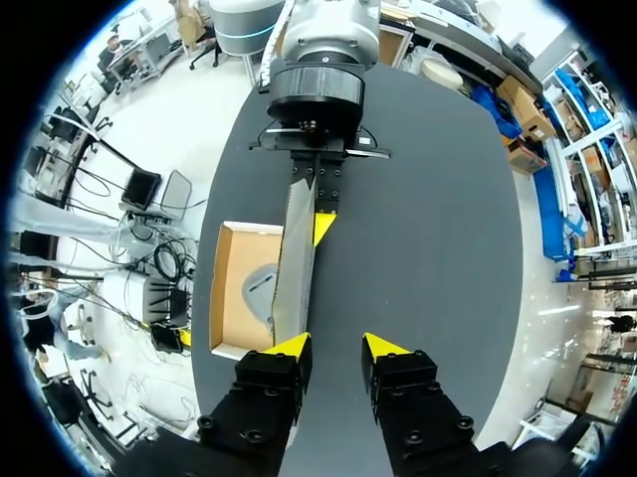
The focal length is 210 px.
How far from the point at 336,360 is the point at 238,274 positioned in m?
0.206

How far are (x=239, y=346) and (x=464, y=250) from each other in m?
0.434

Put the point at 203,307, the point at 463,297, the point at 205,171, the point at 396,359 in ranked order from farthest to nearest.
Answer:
the point at 205,171 > the point at 463,297 > the point at 203,307 > the point at 396,359

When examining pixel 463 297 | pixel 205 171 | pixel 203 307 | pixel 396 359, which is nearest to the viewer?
pixel 396 359

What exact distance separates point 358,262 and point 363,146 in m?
0.187

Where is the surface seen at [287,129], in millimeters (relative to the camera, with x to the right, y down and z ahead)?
(-41, -111, 158)

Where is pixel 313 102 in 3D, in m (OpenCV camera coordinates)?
(-0.012, -0.089, 0.099)

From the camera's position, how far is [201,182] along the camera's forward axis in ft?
3.213

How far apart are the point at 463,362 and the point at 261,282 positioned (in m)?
0.409

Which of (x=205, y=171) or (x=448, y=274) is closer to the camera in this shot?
(x=448, y=274)

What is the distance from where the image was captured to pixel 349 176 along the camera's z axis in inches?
13.31

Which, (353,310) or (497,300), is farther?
(497,300)

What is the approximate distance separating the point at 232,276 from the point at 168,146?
1.535m

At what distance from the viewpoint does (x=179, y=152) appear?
1.027 m

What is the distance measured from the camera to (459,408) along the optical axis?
0.312m

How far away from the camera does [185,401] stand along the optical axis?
90.1 centimetres

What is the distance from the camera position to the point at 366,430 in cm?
29.2

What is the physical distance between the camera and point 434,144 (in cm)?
36.7

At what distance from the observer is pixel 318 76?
90 mm

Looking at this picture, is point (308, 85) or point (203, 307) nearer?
point (308, 85)

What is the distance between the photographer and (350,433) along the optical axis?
289 millimetres

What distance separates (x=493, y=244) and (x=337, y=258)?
1.118 ft

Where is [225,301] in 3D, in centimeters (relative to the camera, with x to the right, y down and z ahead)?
(-17.2, 7.5, 29.6)
